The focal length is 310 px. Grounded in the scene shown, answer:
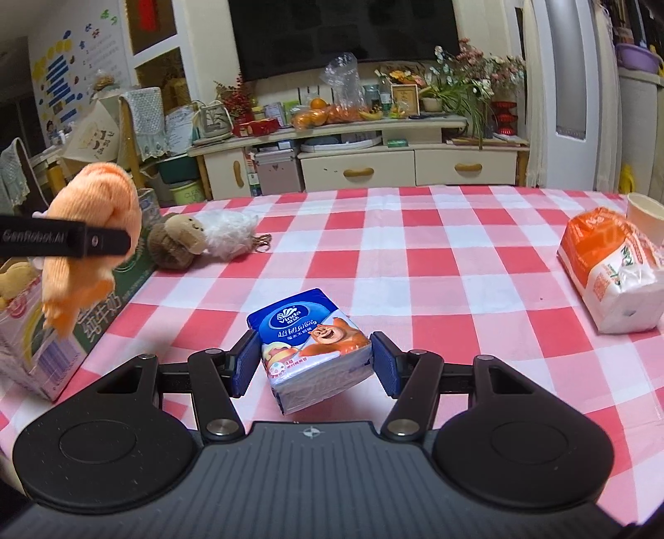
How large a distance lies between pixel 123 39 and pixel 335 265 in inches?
89.55

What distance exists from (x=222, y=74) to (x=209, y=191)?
2.301ft

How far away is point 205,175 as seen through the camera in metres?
1.552

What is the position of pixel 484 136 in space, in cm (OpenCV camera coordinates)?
(79.3, -59.1, 121.5)

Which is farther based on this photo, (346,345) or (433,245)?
(433,245)

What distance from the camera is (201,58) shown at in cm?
143.1

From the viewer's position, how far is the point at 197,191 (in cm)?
165.5

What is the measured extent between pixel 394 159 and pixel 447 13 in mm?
867

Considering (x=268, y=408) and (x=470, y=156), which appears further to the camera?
(x=470, y=156)

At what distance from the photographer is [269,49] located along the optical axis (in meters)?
1.328

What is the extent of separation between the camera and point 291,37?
127.5cm

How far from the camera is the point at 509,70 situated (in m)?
1.051

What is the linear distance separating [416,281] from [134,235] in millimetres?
242

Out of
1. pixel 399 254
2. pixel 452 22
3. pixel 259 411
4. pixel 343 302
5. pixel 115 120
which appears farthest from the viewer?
pixel 115 120

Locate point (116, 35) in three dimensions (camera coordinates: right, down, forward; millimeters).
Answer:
(-1393, -1574, 1344)

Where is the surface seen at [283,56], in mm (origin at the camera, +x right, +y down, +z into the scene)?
(-174, -1066, 1342)

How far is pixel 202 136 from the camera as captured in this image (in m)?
1.518

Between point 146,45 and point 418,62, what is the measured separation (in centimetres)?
166.1

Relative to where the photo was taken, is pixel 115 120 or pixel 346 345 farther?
pixel 115 120

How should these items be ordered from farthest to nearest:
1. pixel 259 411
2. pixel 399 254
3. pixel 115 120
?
pixel 115 120 > pixel 399 254 > pixel 259 411

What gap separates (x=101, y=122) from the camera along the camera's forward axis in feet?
3.845

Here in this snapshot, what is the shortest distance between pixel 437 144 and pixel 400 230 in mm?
1101

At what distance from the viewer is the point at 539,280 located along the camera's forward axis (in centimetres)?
24.4
